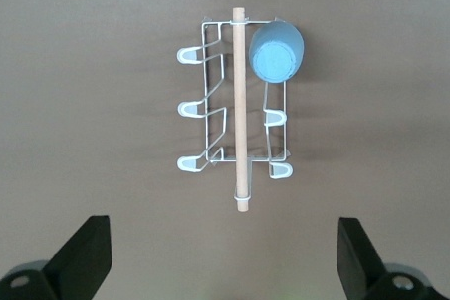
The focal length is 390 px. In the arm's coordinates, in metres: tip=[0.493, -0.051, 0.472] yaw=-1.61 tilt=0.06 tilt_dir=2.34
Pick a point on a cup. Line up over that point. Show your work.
Cup: at (276, 51)
Where the gripper would land: (253, 95)
Offset right in the picture ~ 0.033 m
Offset up in the picture ~ 0.075 m
Picture right, in the arm's axes = (cos(yaw), sin(yaw)) = (cos(-1.61), sin(-1.61)) = (-0.039, -0.999)
Picture up, in the arm's axes = (-sin(yaw), cos(yaw)) = (0.999, -0.039)
Move = offset right * picture right + offset up * picture up = 0.033 * (-0.039, -0.999) + 0.075 * (0.999, -0.039) = (0.074, -0.036) m
New position = tip + move = (0.493, -0.051) + (0.074, -0.036) = (0.567, -0.087) m
Distance to move = sqrt(0.074**2 + (-0.036)**2) = 0.082 m
Lined up before the move (within 0.02 m)? 0.082 >= 0.02, so no
